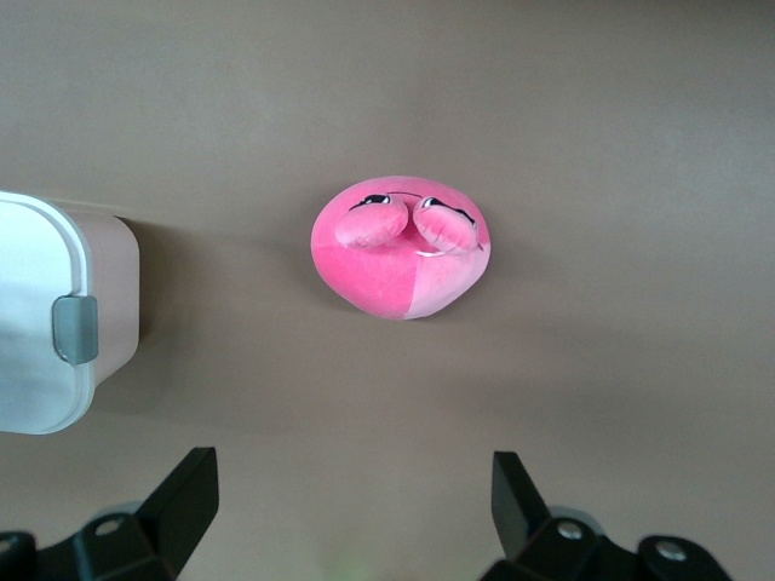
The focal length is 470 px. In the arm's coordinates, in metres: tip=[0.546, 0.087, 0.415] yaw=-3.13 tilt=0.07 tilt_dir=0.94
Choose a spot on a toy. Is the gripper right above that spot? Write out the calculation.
Toy: pixel (400, 242)
Going straight down, the gripper lands at: (389, 301)
Offset right in the image ~ 0.011 m
Offset up in the image ~ 0.058 m
Image right, in the arm's axes = (cos(yaw), sin(yaw)) = (cos(-3.13), sin(-3.13)) = (-1.000, -0.012)
Image up, in the arm's axes = (-sin(yaw), cos(yaw)) = (0.012, -1.000)
Move = offset right * image right + offset up * image up = 0.011 * (-1.000, -0.012) + 0.058 * (0.012, -1.000) = (-0.010, -0.058) m
Goal = tip + move = (0.546, 0.087) + (-0.010, -0.058) = (0.536, 0.029) m
Length of the move = sqrt((-0.010)**2 + (-0.058)**2) = 0.059 m
Lined up (within 0.02 m)? 0.059 >= 0.02, so no
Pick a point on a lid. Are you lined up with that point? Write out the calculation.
Lid: pixel (46, 305)
Going straight down, the gripper lands at: (389, 301)
Offset right in the image ~ -0.318 m
Offset up in the image ~ 0.005 m
Image right, in the arm's axes = (cos(yaw), sin(yaw)) = (cos(-3.13), sin(-3.13)) = (-1.000, -0.012)
Image up, in the arm's axes = (-sin(yaw), cos(yaw)) = (0.012, -1.000)
Move = offset right * image right + offset up * image up = -0.318 * (-1.000, -0.012) + 0.005 * (0.012, -1.000) = (0.318, -0.001) m
Goal = tip + move = (0.546, 0.087) + (0.318, -0.001) = (0.864, 0.086) m
Length of the move = sqrt(0.318**2 + (-0.001)**2) = 0.318 m
Lined up (within 0.02 m)? 0.318 >= 0.02, so no
